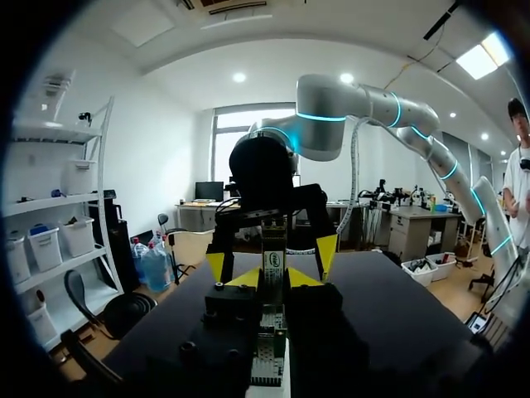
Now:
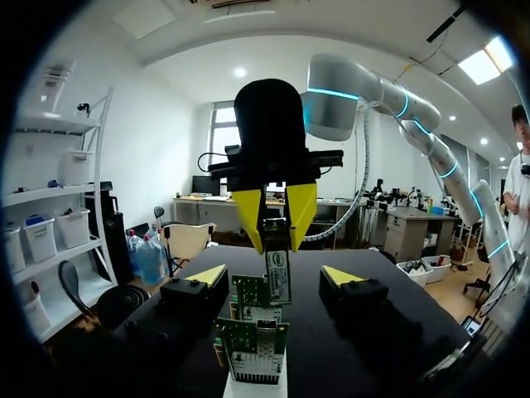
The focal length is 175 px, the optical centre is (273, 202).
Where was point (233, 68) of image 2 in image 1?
[232, 74]
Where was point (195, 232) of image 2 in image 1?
[199, 239]
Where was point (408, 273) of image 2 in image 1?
[413, 272]
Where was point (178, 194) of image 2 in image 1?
[181, 201]
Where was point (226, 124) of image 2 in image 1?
[227, 130]
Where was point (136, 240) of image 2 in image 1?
[141, 247]
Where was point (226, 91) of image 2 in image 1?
[226, 97]
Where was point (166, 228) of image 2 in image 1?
[171, 235]
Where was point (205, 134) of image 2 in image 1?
[207, 140]
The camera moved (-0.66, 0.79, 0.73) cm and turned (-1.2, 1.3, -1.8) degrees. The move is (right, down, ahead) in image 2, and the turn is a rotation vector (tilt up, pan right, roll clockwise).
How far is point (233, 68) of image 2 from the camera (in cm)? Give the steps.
In image 1: (232, 74)
Lens distortion: too large to triangulate
Depth by eye ≈ 182.0 cm
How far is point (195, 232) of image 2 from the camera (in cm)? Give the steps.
In image 1: (199, 239)
Lens distortion: too large to triangulate
Depth by eye ≈ 128.4 cm
